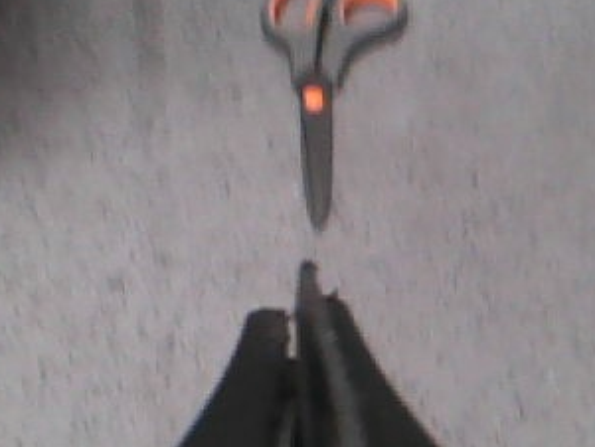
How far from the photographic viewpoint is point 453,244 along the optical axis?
16.48 inches

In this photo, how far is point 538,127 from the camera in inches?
18.60

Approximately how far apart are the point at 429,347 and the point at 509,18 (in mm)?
230

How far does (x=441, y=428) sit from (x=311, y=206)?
112mm

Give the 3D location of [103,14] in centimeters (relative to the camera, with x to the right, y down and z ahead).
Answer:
(-10.4, -11.1, 51.2)

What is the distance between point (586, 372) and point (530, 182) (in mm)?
100

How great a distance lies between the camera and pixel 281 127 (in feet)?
1.510

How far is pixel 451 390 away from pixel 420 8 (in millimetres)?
246

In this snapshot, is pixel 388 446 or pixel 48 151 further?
pixel 48 151

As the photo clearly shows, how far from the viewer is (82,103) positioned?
18.21 inches

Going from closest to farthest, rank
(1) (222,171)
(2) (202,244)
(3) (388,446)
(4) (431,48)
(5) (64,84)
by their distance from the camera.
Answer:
(3) (388,446)
(2) (202,244)
(1) (222,171)
(5) (64,84)
(4) (431,48)

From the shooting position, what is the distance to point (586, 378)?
37.8 centimetres

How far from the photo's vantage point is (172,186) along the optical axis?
1.409 feet

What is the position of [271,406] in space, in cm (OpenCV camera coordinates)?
(-0.2, 1.6, 9.1)

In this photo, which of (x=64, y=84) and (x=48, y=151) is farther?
(x=64, y=84)

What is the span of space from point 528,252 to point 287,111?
132 millimetres

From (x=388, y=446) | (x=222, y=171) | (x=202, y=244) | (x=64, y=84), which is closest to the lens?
(x=388, y=446)

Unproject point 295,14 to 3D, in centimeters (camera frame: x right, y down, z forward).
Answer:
(-0.1, -11.3, 52.1)

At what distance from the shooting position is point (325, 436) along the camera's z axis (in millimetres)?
87

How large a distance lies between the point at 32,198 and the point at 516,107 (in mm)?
236

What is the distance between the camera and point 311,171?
43.9 cm

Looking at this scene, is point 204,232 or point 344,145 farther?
point 344,145

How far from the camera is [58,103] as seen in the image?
18.16 inches
